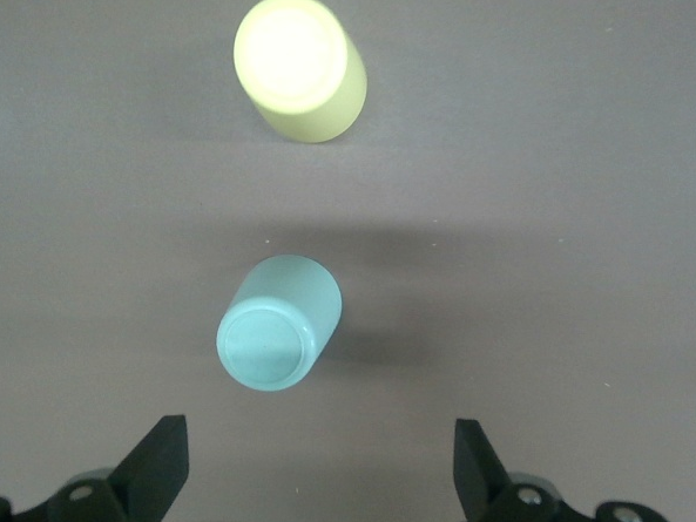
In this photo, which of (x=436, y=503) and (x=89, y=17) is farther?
(x=436, y=503)

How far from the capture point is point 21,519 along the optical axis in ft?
0.345

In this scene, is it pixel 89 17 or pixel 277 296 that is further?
pixel 89 17

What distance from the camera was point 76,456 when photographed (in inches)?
14.36

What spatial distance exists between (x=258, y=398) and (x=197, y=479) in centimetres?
8.9

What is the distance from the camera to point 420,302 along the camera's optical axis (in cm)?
33.0

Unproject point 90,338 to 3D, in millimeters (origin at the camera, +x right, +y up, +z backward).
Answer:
(-195, -59, -345)

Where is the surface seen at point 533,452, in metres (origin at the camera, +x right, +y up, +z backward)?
(0.145, -0.149, -0.348)

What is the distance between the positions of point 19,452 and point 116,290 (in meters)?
0.165

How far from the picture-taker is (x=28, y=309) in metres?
0.342

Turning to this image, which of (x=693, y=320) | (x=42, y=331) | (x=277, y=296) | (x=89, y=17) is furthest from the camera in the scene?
(x=42, y=331)

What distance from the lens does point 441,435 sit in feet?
1.144

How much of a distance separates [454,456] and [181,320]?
0.251 metres

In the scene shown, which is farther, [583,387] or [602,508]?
[583,387]

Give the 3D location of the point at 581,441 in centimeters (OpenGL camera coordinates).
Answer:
(18.1, -14.0, -34.5)

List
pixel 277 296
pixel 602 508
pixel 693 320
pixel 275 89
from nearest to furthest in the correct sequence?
1. pixel 602 508
2. pixel 275 89
3. pixel 277 296
4. pixel 693 320

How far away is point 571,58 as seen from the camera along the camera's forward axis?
0.965ft

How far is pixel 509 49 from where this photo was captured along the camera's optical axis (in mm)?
295

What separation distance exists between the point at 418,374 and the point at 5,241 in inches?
12.57

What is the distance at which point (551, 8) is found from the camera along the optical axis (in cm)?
28.9

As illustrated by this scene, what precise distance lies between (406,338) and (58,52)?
1.019 feet

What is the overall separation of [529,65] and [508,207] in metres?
0.094

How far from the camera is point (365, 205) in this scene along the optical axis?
318 mm
